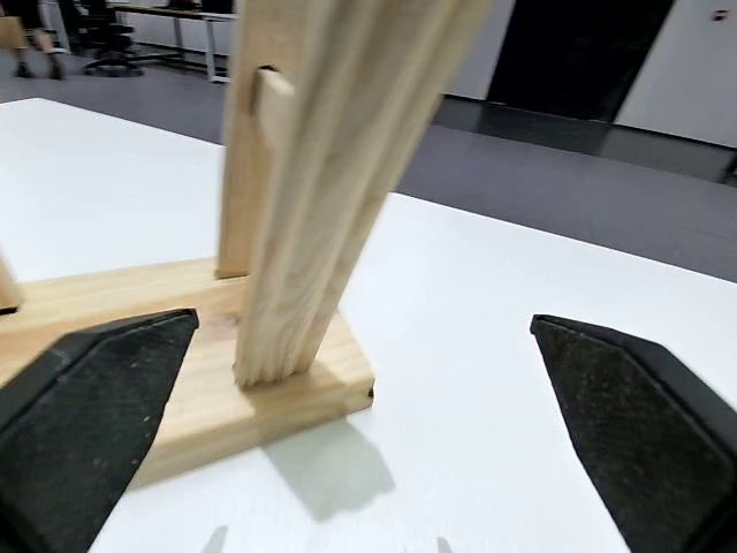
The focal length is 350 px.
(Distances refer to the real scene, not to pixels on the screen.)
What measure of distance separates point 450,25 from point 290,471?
179 millimetres

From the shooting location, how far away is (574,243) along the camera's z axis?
37.6 centimetres

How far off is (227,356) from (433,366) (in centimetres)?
12.4

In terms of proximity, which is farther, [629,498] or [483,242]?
[483,242]

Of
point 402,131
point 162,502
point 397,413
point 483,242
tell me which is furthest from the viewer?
point 483,242

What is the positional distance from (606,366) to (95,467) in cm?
9.8

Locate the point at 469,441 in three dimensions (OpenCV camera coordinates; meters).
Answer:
(0.055, 0.078, 0.188)

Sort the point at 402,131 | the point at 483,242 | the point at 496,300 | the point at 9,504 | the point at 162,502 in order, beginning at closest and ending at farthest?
1. the point at 9,504
2. the point at 402,131
3. the point at 162,502
4. the point at 496,300
5. the point at 483,242

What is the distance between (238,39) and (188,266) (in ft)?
0.507

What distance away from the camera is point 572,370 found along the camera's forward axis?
0.263 ft

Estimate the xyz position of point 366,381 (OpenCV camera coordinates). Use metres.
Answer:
(-0.001, 0.045, 0.187)

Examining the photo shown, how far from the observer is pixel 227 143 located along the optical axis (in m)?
0.187

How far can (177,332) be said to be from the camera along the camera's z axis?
3.51 inches

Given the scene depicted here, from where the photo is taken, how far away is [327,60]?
8.2 centimetres

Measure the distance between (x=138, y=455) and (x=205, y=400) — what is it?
96 mm

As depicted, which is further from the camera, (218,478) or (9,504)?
(218,478)

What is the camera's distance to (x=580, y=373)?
0.077 m

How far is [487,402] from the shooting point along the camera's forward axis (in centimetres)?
20.8

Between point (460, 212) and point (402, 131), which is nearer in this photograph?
point (402, 131)

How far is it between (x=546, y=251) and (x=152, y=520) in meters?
0.371

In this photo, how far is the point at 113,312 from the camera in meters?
0.208

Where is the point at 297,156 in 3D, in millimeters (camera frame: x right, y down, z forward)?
(-20, -39, 98)

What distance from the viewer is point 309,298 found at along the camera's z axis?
0.144 metres
